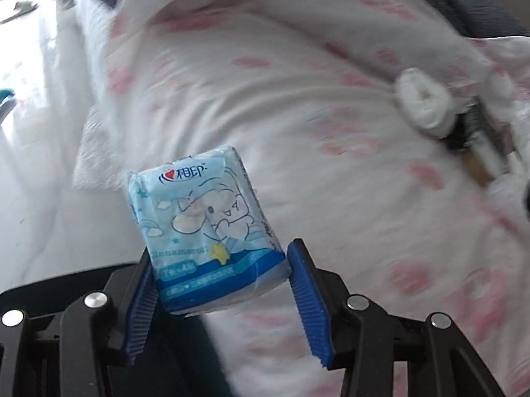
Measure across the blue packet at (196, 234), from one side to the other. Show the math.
Physical span ≈ 4.6 cm
Edges: (148, 250), (263, 213)
Apparent span = √((263 − 148)² + (250 − 213)²) = 121 px
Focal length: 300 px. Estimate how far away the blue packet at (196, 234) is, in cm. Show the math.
Distance from the camera = focal length × physical span ÷ apparent span = 300 × 4.6 ÷ 121 = 11.4 cm
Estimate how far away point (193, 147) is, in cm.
21.5
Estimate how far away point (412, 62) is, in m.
0.279
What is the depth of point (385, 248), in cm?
13.8
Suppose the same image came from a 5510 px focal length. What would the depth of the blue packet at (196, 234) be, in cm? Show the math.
Distance from the camera = focal length × physical span ÷ apparent span = 5510 × 4.6 ÷ 121 = 209.5 cm
